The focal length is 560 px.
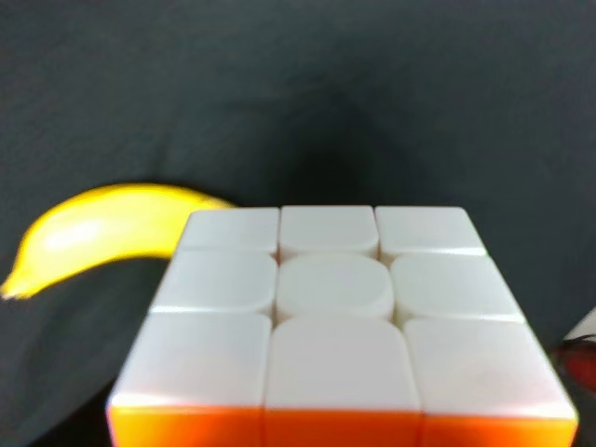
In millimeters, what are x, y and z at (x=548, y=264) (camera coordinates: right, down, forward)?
(177, 31, 402)

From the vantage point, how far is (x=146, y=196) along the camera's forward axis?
0.265 metres

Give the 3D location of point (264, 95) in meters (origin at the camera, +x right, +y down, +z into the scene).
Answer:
(-0.018, -0.069, 0.312)

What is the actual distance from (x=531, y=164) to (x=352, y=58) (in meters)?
0.155

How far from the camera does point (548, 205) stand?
0.403 m

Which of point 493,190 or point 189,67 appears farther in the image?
point 493,190

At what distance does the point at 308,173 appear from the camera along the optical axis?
0.324 meters

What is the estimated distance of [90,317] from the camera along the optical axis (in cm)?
27.4

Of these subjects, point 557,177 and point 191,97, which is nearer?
point 191,97

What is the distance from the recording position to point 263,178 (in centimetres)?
31.2

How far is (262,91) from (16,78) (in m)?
0.120

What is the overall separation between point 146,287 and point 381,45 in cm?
19.7

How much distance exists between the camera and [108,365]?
27.8cm

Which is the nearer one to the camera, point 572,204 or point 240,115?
point 240,115

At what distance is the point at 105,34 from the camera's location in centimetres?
27.6

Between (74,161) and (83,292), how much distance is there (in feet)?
0.206

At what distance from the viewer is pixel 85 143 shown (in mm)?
272
